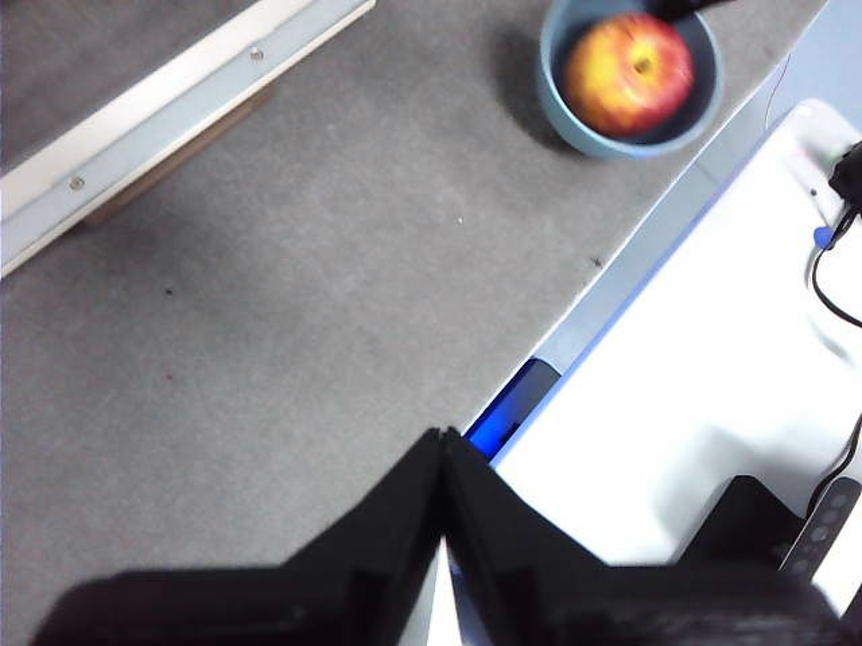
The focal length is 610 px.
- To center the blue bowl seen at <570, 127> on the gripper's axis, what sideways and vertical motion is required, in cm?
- 8.2 cm right / 5.2 cm up.
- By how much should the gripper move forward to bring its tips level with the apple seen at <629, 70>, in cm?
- 31.2 cm.
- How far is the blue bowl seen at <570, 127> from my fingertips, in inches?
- 12.7 in.
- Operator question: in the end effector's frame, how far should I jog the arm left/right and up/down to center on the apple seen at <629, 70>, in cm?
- 11.7 cm right / 8.5 cm up.
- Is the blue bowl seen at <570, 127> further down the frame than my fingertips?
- No.
